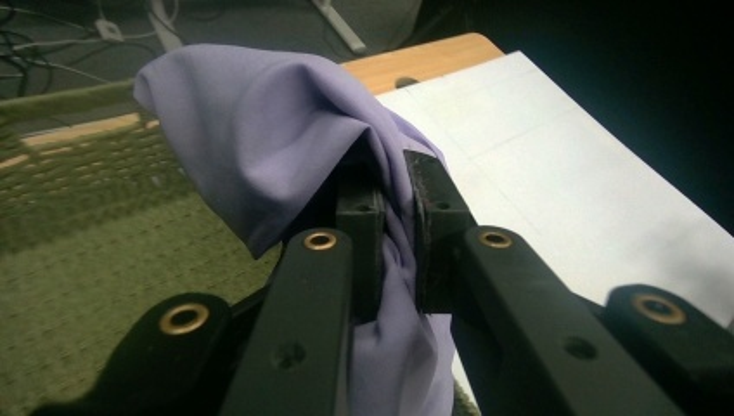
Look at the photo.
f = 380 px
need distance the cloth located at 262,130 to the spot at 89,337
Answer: 30.1 centimetres
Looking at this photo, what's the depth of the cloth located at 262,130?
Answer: 10.1 centimetres
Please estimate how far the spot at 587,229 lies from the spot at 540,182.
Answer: 8.4 centimetres
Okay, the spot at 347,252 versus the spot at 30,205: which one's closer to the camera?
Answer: The spot at 347,252
